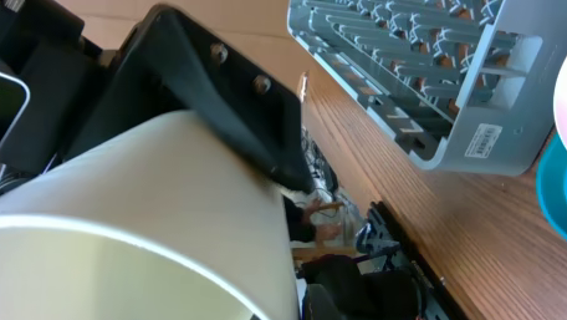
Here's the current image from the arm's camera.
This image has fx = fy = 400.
**Question:** What distance separates the rack @ (x=463, y=36) from the camera? In cm, please.
**Answer:** 41.6

**Question:** What distance separates pixel (x=387, y=311) from the camera? In cm, please.
**Answer:** 46.6

**Question:** What distance separates pixel (x=419, y=113) from the camera? In cm, please.
**Answer:** 45.2

**Question:** What distance separates pixel (x=510, y=146) from the camera? In cm, please.
**Answer:** 34.6

**Question:** What distance separates pixel (x=494, y=278) from the camera? In cm, please.
**Answer:** 41.0

